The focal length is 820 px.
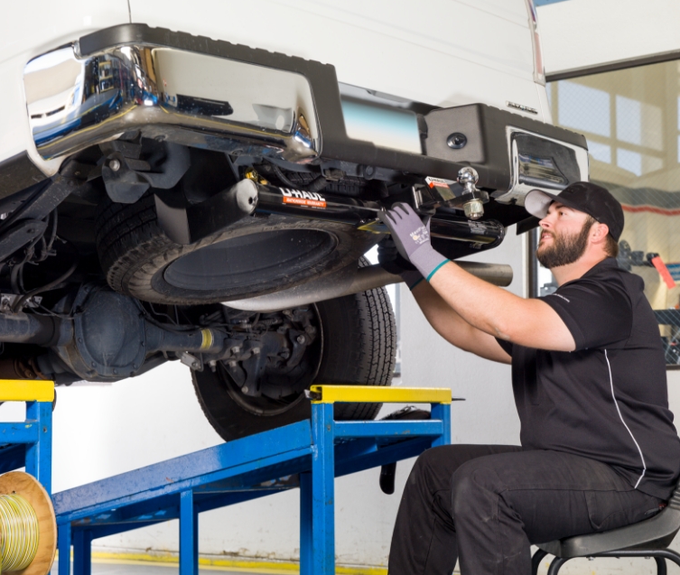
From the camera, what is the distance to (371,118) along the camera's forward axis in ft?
5.97

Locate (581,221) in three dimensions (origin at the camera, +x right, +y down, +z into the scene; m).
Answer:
(0.66, -0.18, 2.23)

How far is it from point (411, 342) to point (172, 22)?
3454 mm

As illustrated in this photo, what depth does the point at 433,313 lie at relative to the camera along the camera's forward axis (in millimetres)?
2620

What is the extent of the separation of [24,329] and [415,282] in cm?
122

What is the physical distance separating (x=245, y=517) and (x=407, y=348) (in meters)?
1.57

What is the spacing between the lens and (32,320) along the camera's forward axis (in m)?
2.56

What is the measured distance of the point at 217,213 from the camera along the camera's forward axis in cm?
188

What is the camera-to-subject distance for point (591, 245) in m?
2.25

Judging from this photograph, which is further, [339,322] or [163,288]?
[339,322]

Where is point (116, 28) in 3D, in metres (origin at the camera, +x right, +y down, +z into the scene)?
(-0.40, -0.46, 1.46)

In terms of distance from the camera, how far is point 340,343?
3023 millimetres

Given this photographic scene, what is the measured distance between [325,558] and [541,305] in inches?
33.8

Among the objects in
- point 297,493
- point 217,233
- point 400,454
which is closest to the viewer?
point 217,233

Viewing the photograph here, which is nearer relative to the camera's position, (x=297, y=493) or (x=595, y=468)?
(x=595, y=468)

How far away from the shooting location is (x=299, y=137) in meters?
1.64

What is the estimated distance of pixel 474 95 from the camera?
2078 mm

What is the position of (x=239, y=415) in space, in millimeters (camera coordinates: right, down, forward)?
(-397, 508, 3242)

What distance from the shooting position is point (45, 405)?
1.99 m

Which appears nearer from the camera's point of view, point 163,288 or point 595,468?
point 595,468

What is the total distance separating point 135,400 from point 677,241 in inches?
145

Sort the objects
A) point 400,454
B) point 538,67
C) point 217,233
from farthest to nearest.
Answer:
point 400,454
point 538,67
point 217,233

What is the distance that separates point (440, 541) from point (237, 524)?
3282 mm
